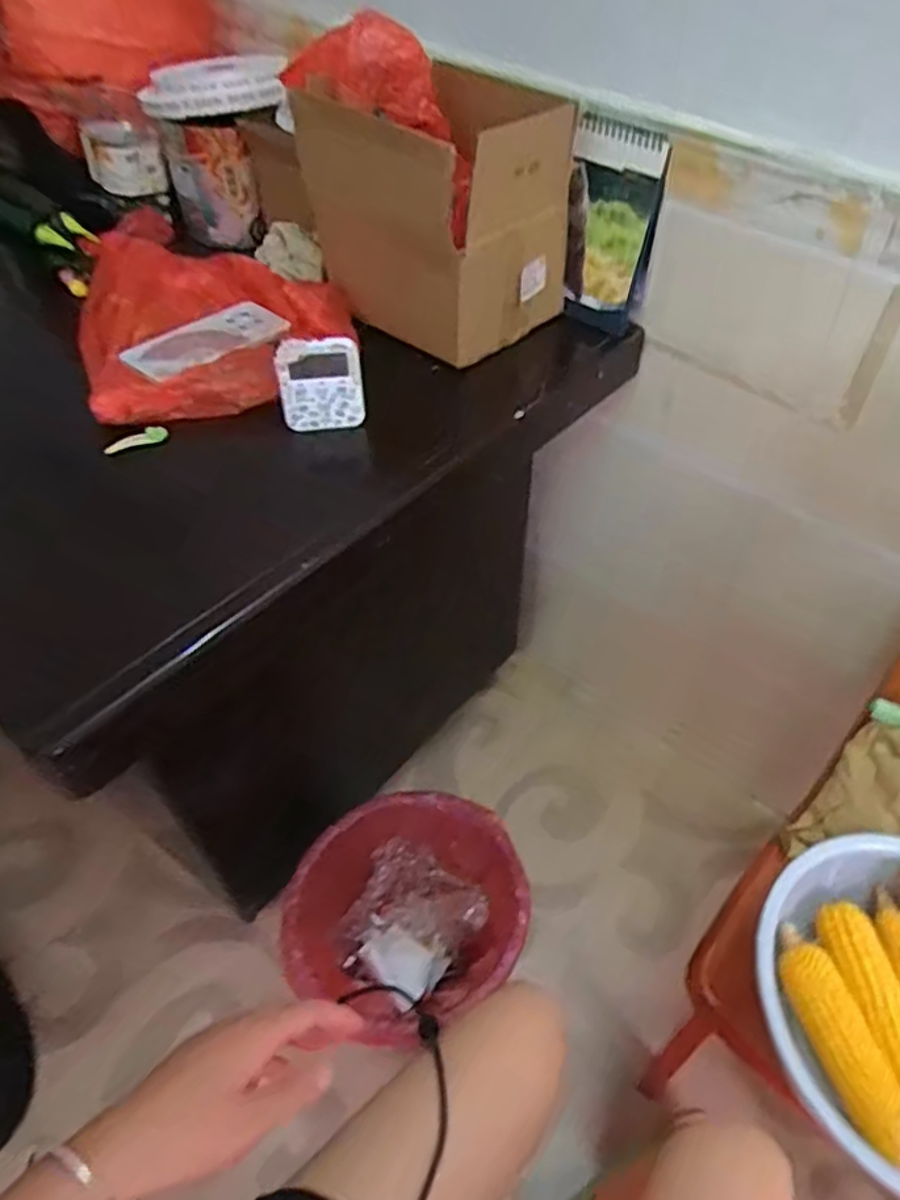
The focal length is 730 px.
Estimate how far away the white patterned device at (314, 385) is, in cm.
69.2
